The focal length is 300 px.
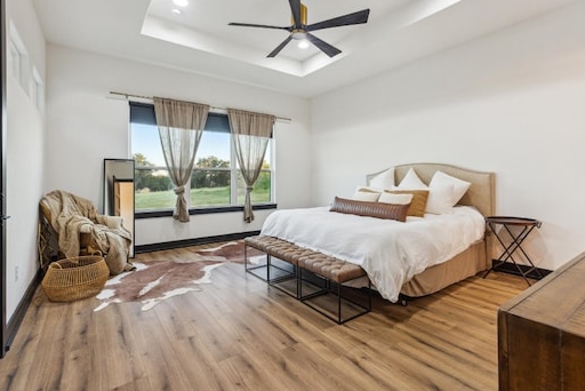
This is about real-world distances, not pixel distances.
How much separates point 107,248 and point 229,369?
232 centimetres

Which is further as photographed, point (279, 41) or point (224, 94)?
point (224, 94)

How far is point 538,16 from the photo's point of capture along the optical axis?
3219 mm

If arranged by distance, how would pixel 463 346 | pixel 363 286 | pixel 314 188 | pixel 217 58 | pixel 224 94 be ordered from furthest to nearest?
pixel 314 188, pixel 224 94, pixel 217 58, pixel 363 286, pixel 463 346

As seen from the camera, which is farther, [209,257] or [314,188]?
[314,188]

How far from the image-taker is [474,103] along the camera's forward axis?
12.5ft

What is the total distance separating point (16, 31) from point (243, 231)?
3944mm

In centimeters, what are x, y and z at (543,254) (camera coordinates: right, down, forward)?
(276, 64, 333)

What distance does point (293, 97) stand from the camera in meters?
6.11

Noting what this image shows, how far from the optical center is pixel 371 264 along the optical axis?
7.81ft

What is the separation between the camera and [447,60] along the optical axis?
404 centimetres

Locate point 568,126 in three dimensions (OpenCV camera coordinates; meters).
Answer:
(2.88, -0.73, 3.12)

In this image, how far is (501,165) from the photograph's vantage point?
3603 mm

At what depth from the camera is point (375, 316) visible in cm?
244

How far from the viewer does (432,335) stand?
83.8 inches

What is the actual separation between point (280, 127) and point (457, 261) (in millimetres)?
3971

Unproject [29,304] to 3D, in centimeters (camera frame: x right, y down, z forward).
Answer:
(-225, 93, 257)

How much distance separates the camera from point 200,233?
4976 mm

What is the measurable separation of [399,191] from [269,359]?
9.17 ft

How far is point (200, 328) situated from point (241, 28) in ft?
11.9

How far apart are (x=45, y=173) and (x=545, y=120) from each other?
5.85m

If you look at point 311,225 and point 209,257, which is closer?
point 311,225

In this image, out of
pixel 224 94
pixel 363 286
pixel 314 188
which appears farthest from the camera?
pixel 314 188
